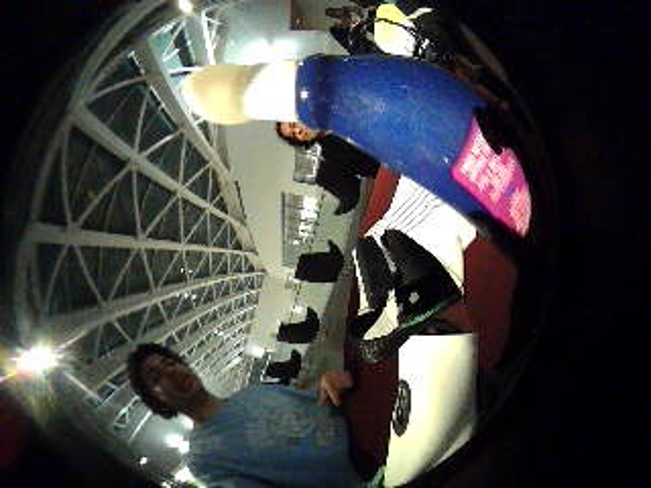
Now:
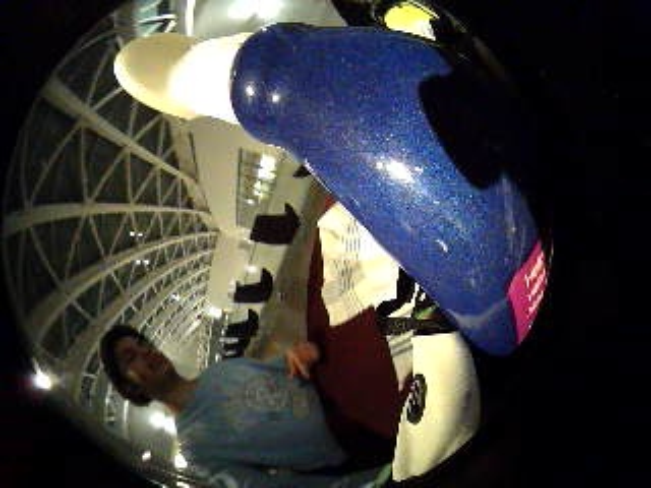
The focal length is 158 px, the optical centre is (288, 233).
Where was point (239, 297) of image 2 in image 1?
[282, 337]
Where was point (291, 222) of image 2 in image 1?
[335, 260]
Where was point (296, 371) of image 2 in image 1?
[326, 398]
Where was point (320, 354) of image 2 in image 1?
[353, 383]
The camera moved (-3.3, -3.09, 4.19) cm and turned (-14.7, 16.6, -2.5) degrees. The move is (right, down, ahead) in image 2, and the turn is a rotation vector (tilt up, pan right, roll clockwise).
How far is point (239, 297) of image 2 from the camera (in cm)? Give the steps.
In image 1: (282, 337)
Lens distortion: too large to triangulate
Depth by eye ≈ 241.7 cm
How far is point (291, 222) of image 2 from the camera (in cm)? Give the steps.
In image 1: (335, 260)
Lens distortion: small
With the camera's turn undone = (335, 260) rotated by (14.7, -16.6, 2.5) degrees = (287, 220)
Shift in x = 287 - 291 = -4 px, too small to triangulate
Depth by eye ≈ 247.1 cm
